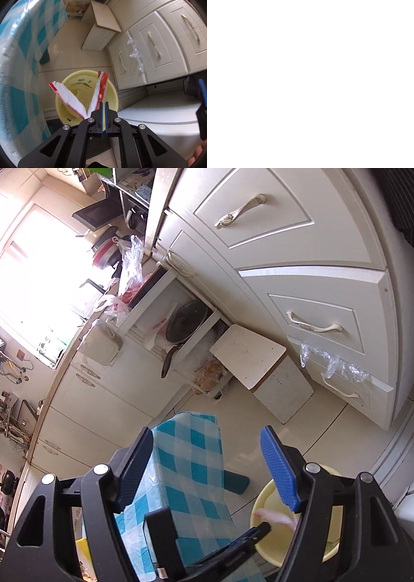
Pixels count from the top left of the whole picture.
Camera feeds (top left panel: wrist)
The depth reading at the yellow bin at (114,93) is 295 millimetres.
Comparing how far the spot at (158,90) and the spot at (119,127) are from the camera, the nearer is the spot at (119,127).
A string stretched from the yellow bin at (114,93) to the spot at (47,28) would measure 360 millimetres.
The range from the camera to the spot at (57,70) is 431 millimetres.
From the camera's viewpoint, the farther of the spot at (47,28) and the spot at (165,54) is the spot at (165,54).
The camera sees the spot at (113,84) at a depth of 624 millimetres.
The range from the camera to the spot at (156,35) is 250 millimetres.
